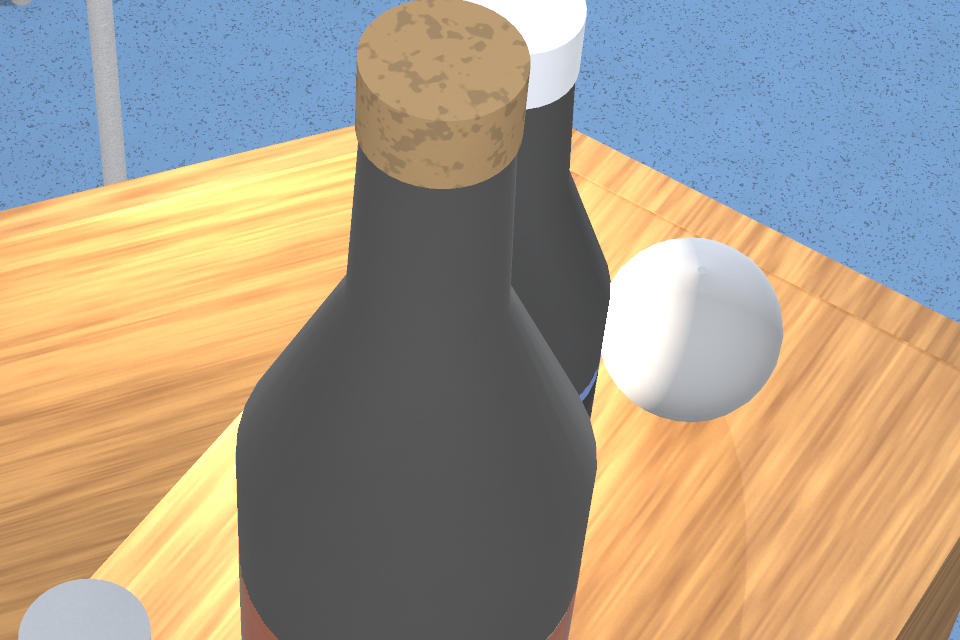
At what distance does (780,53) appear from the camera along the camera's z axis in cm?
308.9

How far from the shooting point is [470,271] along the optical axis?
0.428 m

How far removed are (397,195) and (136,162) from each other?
252.5cm

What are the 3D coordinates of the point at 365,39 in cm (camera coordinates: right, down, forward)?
(-2.0, -4.8, 40.6)

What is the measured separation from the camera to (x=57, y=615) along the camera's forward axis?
539mm

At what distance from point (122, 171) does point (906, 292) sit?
3.134ft

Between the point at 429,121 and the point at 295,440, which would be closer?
the point at 429,121

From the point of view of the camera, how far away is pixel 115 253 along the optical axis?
790 millimetres

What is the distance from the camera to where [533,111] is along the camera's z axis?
52.1 centimetres

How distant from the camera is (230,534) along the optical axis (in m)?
0.698

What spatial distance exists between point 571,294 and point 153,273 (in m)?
0.275

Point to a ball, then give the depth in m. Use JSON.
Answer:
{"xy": [691, 329], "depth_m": 0.694}

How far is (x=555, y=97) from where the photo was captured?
0.520 metres

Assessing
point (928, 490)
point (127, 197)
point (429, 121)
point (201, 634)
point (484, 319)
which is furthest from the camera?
point (127, 197)

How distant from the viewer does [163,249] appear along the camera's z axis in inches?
31.40

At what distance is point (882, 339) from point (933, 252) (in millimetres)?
2169

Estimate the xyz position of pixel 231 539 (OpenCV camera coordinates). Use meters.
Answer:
(-0.074, 0.065, 0.697)

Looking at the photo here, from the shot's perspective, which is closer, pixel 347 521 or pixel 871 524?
pixel 347 521
